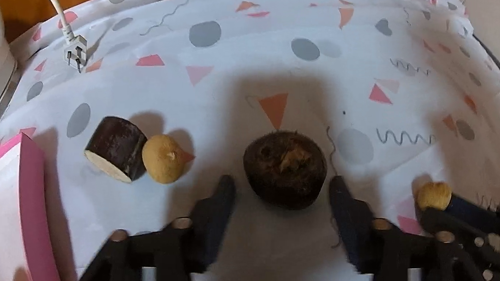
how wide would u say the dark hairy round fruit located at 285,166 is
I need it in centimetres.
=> About 4.7cm
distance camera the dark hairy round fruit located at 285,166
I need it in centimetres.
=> About 11.5cm
